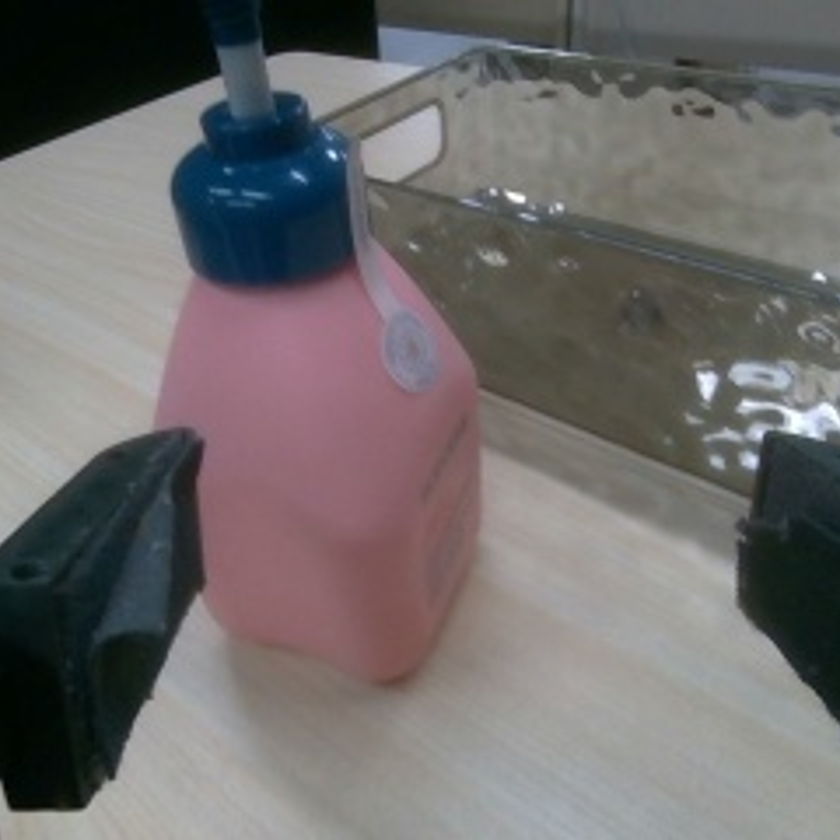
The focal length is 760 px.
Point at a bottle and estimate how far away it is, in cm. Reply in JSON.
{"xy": [316, 379], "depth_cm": 14.7}
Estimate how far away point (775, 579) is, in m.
0.091
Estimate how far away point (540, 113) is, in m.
0.376
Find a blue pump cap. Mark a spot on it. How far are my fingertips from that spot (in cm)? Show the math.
Where the fingertips would meet: at (462, 464), depth ≈ 11.2 cm
Blue pump cap: at (260, 180), depth ≈ 13.5 cm
Ahead = object depth − fingertip depth = 13.5 − 11.2 = 2.3 cm
Right of the fingertips ≈ -3.4 cm
Down from the fingertips ≈ -4.9 cm
Straight-line distance = √(ahead² + right² + down²) = √(2.3² + (-3.4)² + (-4.9)²) = 6.4 cm
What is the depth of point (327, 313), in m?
0.147
